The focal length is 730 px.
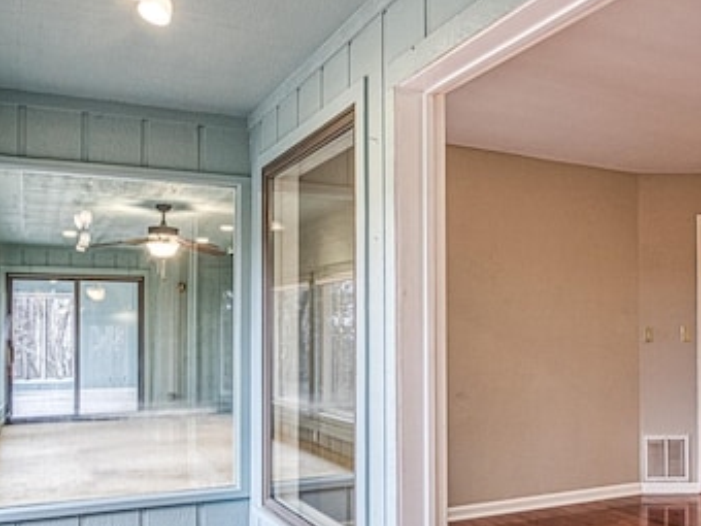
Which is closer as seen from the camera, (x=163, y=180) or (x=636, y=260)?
(x=163, y=180)

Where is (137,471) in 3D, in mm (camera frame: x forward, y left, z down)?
(4283, 1256, 1234)

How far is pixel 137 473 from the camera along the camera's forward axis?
4270 mm

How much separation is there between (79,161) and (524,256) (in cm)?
297

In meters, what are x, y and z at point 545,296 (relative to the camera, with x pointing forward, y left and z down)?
(5.22, -1.42, 0.24)

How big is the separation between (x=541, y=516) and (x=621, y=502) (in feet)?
2.58

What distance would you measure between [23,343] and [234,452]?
4.56 ft

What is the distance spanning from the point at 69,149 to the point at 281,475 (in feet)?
7.06

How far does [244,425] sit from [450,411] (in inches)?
53.7

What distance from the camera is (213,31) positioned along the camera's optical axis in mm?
3268

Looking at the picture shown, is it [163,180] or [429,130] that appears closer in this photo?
[429,130]

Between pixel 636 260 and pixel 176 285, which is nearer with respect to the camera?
pixel 176 285

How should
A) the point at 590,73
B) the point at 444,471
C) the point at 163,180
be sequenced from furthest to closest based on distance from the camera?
the point at 163,180 → the point at 590,73 → the point at 444,471

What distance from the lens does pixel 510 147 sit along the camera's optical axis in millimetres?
5027

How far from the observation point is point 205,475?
4.36 m

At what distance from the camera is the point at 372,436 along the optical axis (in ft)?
9.29

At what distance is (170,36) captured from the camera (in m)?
3.33

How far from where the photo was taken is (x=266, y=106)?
13.7 feet

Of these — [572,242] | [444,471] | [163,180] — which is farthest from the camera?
[572,242]

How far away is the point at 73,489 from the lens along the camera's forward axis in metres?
4.09

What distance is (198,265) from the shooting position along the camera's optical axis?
4642 millimetres

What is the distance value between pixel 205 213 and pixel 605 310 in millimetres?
3036

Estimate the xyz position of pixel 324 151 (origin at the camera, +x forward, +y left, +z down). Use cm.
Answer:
(347, 12, -51)
